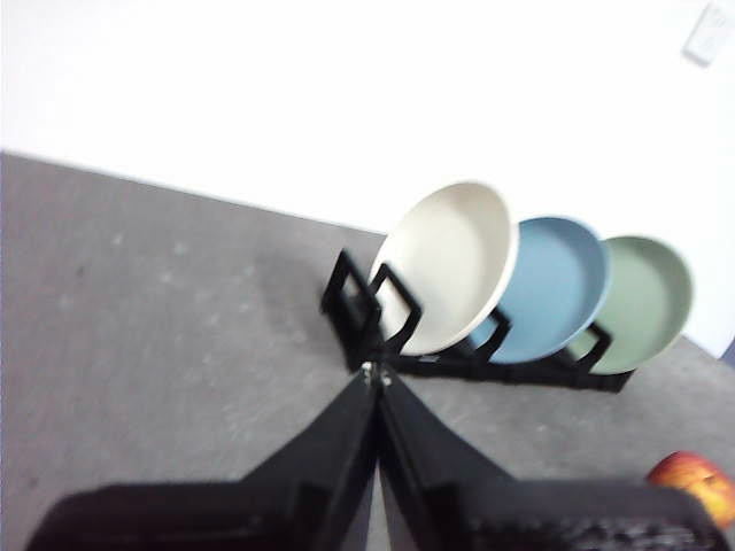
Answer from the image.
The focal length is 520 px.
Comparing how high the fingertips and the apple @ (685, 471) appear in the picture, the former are higher.
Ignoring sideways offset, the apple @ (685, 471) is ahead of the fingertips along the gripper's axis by 24.6 centimetres.
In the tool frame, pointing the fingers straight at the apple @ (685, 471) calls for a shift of 26.4 centimetres right and 24.2 centimetres down.
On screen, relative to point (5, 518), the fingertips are higher.
